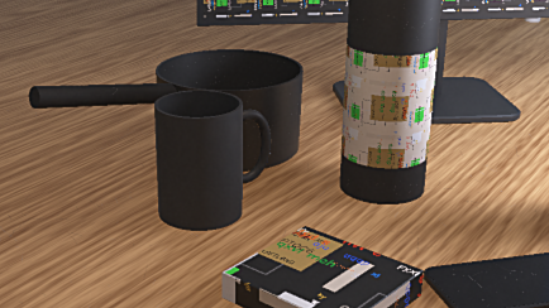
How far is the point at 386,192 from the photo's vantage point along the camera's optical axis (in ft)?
2.841

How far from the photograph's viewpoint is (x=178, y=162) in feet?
2.575

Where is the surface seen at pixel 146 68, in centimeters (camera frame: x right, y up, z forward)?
(-19.9, 13.2, 131.1)

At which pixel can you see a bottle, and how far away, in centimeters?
(391, 53), 81.2 centimeters

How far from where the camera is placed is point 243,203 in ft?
2.842

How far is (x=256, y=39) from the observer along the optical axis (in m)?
1.480

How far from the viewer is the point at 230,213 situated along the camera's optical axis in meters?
0.817

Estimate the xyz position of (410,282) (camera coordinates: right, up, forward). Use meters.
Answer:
(0.107, -0.102, 0.686)

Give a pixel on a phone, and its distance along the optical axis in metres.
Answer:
[528, 284], 0.715 metres

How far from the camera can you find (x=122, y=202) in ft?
2.832

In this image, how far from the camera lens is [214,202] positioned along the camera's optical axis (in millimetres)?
801

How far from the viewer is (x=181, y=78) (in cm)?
104.0
